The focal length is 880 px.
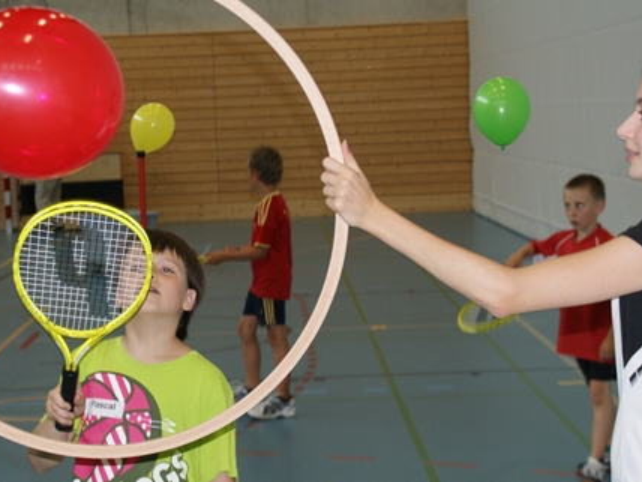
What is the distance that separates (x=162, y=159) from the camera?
49.3ft

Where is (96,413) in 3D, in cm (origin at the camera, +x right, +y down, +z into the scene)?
(-54, 42, 212)

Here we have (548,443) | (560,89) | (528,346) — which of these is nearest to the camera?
(548,443)

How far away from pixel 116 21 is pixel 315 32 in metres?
3.35

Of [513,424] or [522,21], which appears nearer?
[513,424]

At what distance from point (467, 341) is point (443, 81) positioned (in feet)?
30.6

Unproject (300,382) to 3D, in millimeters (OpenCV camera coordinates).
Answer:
(-135, 937, 5855)

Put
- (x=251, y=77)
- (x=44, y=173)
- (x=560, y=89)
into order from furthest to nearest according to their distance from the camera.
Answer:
(x=251, y=77)
(x=560, y=89)
(x=44, y=173)

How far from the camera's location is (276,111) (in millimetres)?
14874

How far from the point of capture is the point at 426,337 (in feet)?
22.4

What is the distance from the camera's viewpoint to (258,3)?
14.7 m

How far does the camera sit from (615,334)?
183 cm

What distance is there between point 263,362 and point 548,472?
2594mm

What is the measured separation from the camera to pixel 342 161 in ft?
5.72

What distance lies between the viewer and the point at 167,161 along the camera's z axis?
15.0 meters

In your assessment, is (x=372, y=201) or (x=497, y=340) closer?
(x=372, y=201)

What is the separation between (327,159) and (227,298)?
703cm

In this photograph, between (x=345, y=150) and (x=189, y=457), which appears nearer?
(x=345, y=150)

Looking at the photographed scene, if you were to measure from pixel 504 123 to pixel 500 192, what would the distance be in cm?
820

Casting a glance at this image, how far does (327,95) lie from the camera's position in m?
15.0

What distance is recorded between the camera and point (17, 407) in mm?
5434

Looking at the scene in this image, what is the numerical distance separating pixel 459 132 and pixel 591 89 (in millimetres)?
6307

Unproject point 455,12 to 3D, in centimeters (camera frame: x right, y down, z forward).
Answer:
(232, -395, 1525)
